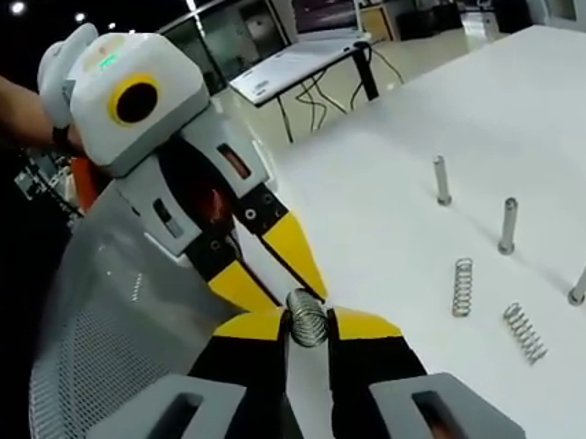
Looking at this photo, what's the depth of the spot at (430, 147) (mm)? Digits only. 379
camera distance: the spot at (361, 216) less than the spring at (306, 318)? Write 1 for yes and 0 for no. 0
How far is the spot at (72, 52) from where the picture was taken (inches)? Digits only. 3.9
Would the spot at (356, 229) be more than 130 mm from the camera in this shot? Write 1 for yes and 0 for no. 1
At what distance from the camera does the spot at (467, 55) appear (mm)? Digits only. 590
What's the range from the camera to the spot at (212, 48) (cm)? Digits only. 513.9
